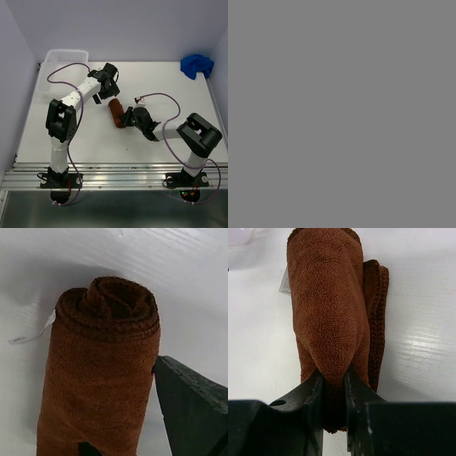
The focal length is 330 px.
Check: the spot at x=180, y=310 nearer than 10 cm to camera?
(1) No (2) Yes
1

Would the small white tag at x=29, y=335 be farther from the viewpoint than the spot at x=19, y=454?
(1) Yes (2) No
2

How far away from the viewer does the spot at x=214, y=379 sit?
(1) 47.6 cm (2) 12.9 cm (3) 20.0 cm (4) 30.9 cm
4

Estimate the distance from the camera to the spot at x=210, y=256.
(1) 17.4 cm (2) 24.6 cm
2

For the log: distance between the spot at x=19, y=454 and the spot at x=35, y=321?
(1) 13.4 cm (2) 7.9 cm (3) 2.8 cm (4) 4.7 cm
1

What's nearer the camera in this picture, the spot at x=96, y=256 or the spot at x=223, y=311?
(1) the spot at x=96, y=256 (2) the spot at x=223, y=311
1

